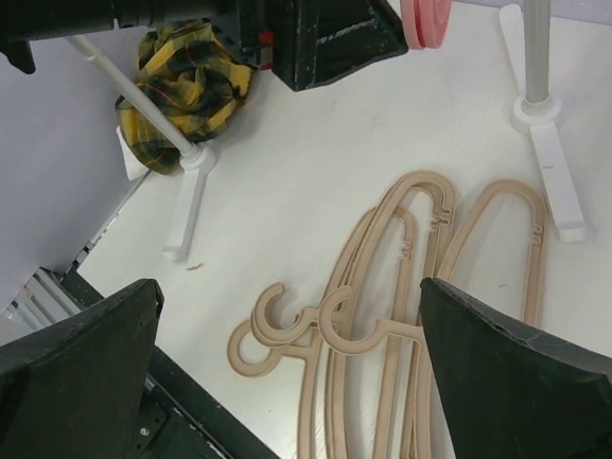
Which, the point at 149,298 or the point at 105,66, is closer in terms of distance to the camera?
the point at 149,298

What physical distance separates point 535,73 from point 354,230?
0.916ft

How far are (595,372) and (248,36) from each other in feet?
0.696

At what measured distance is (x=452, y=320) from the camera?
0.121 metres

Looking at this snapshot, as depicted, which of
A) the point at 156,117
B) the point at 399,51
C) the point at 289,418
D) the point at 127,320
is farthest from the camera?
the point at 156,117

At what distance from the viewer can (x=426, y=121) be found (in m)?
0.658

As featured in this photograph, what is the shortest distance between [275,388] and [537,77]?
0.481 m

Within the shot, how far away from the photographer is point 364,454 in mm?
499

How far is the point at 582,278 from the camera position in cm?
50.1

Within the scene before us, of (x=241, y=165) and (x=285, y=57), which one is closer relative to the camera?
(x=285, y=57)

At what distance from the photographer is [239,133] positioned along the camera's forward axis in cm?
77.7

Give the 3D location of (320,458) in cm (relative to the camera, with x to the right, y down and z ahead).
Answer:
(1.7, 26.0, 51.5)

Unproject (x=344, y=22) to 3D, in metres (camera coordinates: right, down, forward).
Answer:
(0.019, -0.104, 0.233)

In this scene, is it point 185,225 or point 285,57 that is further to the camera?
point 185,225

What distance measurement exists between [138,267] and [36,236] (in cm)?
21.6

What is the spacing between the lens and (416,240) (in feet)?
1.914

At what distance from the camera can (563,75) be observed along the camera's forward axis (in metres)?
0.611

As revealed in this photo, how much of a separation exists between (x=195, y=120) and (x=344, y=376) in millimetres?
438

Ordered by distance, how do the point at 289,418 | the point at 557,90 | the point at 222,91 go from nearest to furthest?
the point at 289,418, the point at 557,90, the point at 222,91

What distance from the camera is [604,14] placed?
2.025ft

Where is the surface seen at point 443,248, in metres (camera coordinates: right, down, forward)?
(0.167, 0.023, 0.562)

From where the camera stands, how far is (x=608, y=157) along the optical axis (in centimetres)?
54.7

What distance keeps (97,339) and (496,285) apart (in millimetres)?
505
